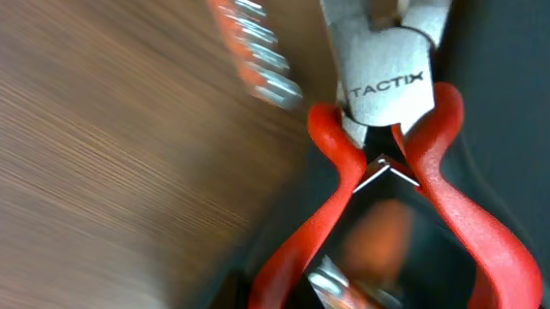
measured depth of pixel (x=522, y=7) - 25.6 cm.
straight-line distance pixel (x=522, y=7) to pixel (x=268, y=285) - 29.2 cm.
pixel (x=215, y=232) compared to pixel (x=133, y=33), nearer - Pixel (x=133, y=33).
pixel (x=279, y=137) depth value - 22.3 cm.
